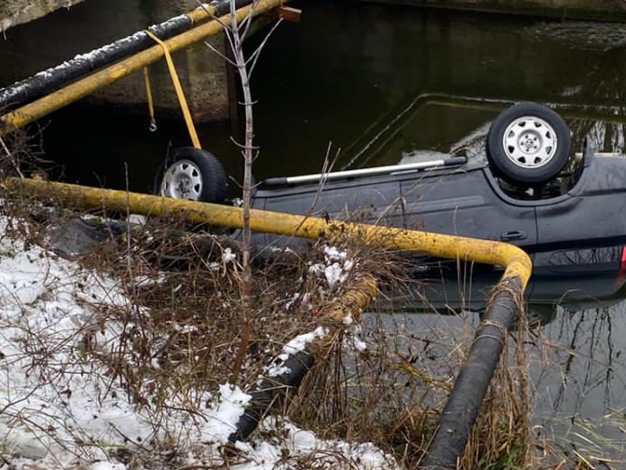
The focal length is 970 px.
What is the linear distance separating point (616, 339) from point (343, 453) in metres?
3.06

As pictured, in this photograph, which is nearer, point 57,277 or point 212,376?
point 212,376

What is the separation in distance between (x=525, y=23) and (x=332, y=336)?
1035 cm

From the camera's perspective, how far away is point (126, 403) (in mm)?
3631

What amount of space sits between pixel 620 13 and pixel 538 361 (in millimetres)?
8613

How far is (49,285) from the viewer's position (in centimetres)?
436

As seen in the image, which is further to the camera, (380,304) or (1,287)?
(380,304)

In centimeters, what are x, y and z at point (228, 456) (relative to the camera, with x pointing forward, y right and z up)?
(349, -30, -80)

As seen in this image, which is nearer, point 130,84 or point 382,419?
point 382,419

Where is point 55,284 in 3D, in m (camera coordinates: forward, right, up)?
(4.38, -1.14, -0.22)

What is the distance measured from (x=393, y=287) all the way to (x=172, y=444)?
1.51 metres

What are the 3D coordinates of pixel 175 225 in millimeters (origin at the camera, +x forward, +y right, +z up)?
(5142, -718, 50)

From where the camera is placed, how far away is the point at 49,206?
5.33 m

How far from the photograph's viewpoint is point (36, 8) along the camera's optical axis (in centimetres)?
718

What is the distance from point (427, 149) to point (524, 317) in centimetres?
569

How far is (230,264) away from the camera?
4.77 meters

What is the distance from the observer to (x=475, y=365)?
148 inches

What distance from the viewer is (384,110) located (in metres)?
10.9

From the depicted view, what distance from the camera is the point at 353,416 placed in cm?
406

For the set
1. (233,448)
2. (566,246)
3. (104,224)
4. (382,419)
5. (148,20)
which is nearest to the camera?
(233,448)

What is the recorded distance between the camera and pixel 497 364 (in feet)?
12.6

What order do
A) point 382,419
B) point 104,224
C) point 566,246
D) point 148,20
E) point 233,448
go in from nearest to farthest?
point 233,448, point 382,419, point 104,224, point 566,246, point 148,20

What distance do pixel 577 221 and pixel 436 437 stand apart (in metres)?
3.18
